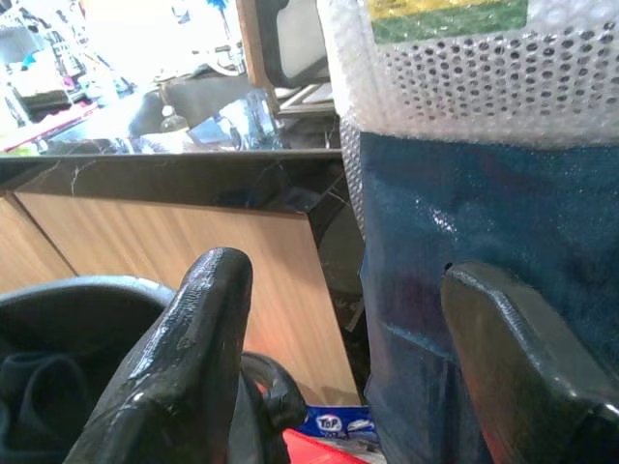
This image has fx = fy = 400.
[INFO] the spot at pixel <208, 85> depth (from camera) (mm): 1135
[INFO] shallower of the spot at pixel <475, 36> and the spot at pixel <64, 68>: spot at pixel <475, 36>
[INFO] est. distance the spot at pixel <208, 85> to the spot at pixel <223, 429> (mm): 1193
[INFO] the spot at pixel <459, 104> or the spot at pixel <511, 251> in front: spot at pixel <459, 104>
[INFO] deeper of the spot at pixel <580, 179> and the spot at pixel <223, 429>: spot at pixel <580, 179>
